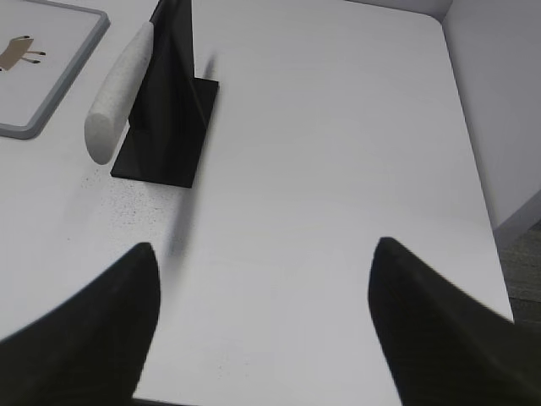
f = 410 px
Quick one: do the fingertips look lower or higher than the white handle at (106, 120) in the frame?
lower
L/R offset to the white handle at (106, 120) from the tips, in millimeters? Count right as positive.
-95
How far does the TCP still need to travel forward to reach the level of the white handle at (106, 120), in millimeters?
148
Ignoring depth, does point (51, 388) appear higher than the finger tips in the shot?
no
